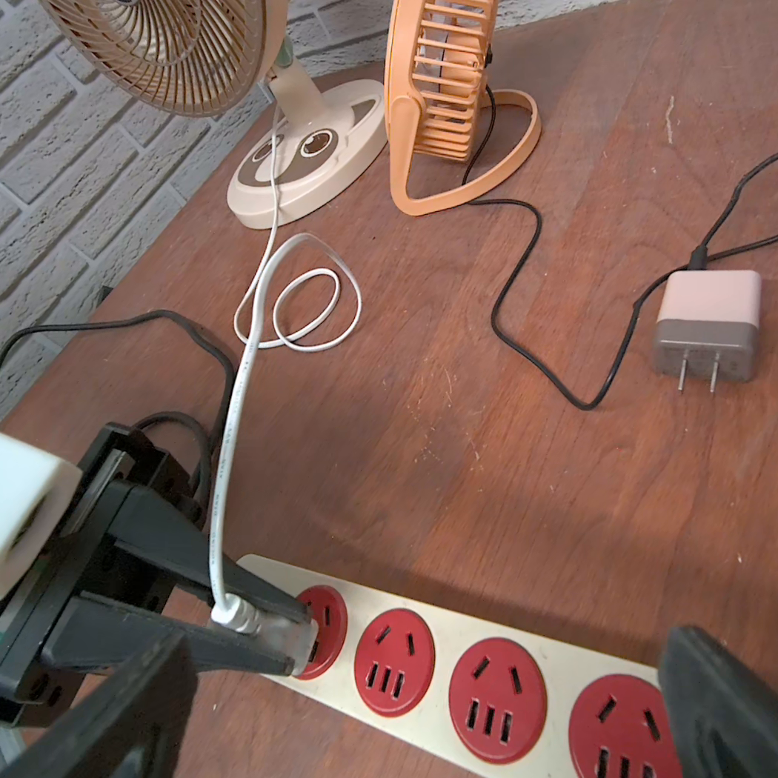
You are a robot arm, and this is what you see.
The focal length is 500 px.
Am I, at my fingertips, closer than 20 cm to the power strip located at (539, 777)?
Yes.
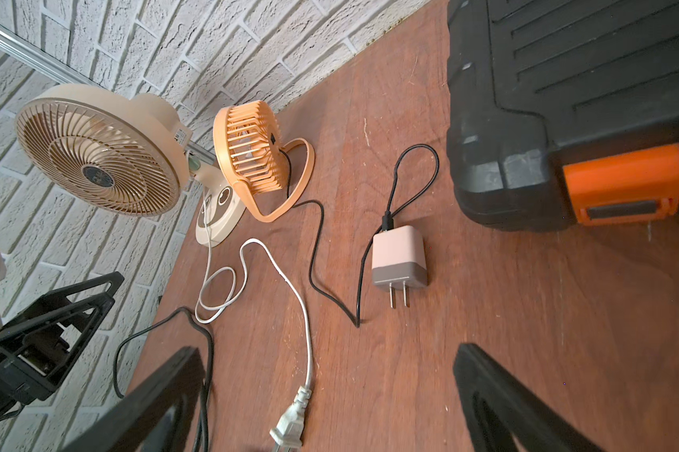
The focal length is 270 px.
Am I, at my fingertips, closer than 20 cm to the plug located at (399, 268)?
Yes.
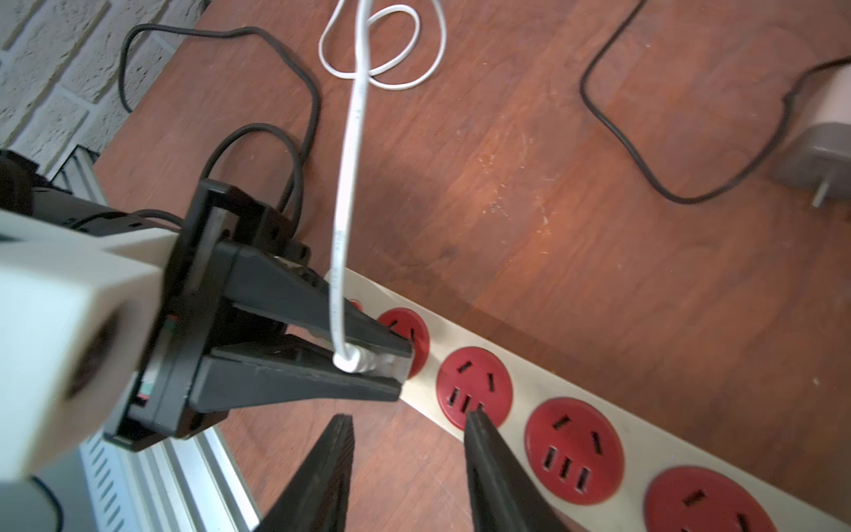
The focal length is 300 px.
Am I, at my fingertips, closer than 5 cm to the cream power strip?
No.
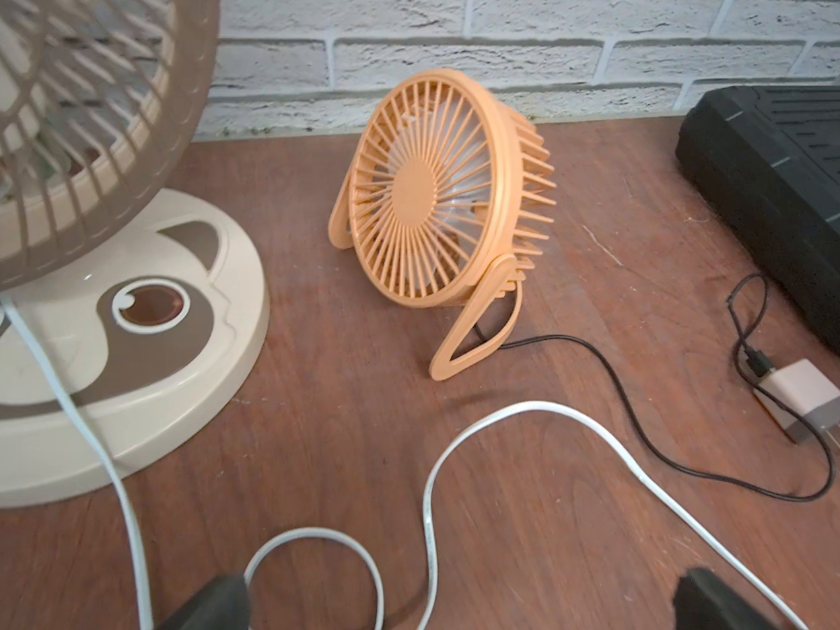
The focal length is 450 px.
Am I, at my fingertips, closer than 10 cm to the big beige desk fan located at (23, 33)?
No.
